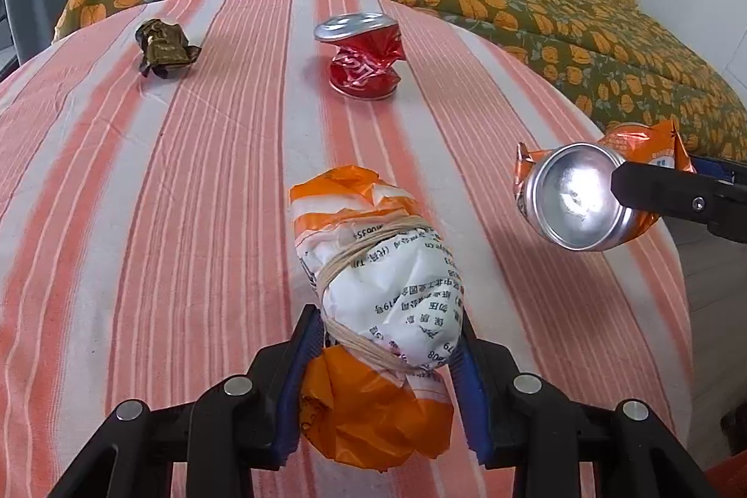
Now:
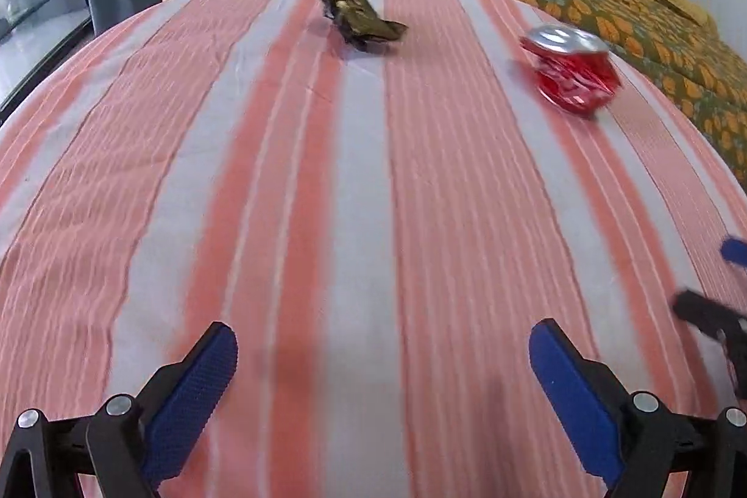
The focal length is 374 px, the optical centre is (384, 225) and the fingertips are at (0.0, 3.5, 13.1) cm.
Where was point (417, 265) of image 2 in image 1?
[136, 270]
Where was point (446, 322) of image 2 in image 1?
[147, 313]
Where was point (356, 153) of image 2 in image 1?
[120, 177]
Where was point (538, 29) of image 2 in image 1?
[328, 22]
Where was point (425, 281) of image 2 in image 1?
[140, 283]
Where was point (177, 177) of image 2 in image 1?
[12, 211]
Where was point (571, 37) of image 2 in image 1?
[352, 22]
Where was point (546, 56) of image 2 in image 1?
[341, 47]
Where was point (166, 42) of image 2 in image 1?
[29, 96]
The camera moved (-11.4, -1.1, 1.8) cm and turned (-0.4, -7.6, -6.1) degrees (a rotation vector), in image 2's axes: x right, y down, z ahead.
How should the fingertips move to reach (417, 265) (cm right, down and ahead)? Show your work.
In image 1: (136, 270)
Lens distortion: too large to triangulate
Depth by eye ≈ 15.0 cm
Right of the camera = (x - centre x) * depth / focal length = (417 - 384) * 15.0 / 374 = 1.3 cm
Down from the camera = (y - centre y) * depth / focal length = (265 - 225) * 15.0 / 374 = 1.6 cm
From the fingertips = (right, down, depth) - fingertips = (1.3, 1.6, 15.0) - (0.0, 3.5, 13.1) = (1.3, -1.9, 1.9) cm
Would the fingertips close on that exact spot? no
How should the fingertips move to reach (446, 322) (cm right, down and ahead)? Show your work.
In image 1: (147, 313)
Lens distortion: too large to triangulate
Depth by eye ≈ 13.6 cm
Right of the camera = (x - centre x) * depth / focal length = (446 - 384) * 13.6 / 374 = 2.3 cm
Down from the camera = (y - centre y) * depth / focal length = (322 - 225) * 13.6 / 374 = 3.5 cm
From the fingertips = (right, down, depth) - fingertips = (2.3, 3.5, 13.6) - (0.0, 3.5, 13.1) = (2.3, 0.0, 0.5) cm
Would the fingertips close on that exact spot? maybe
